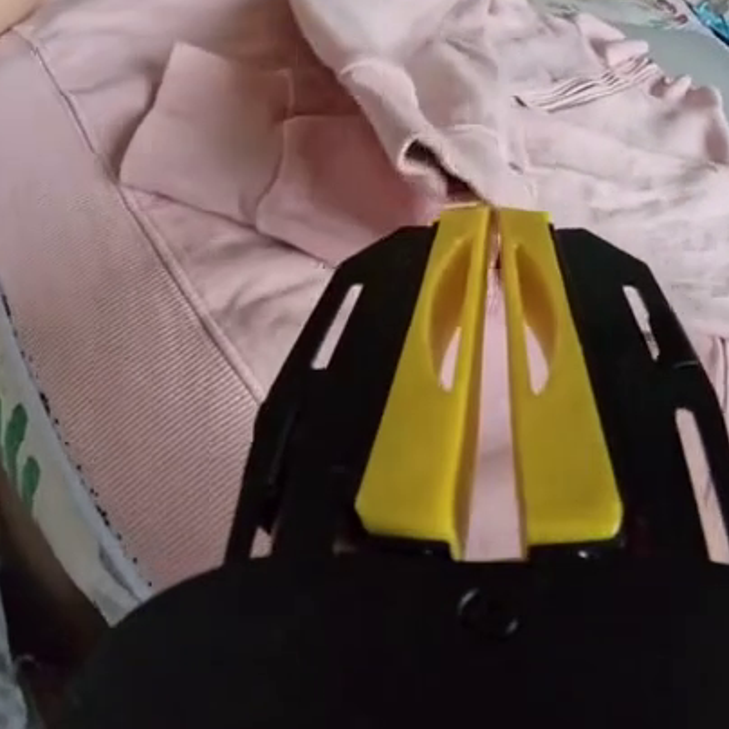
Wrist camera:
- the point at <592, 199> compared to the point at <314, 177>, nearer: the point at <314, 177>
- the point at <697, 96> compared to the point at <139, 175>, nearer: the point at <139, 175>
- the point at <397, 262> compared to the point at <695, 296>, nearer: the point at <397, 262>
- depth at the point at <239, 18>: 33.9 cm
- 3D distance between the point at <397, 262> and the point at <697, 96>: 72.9 cm
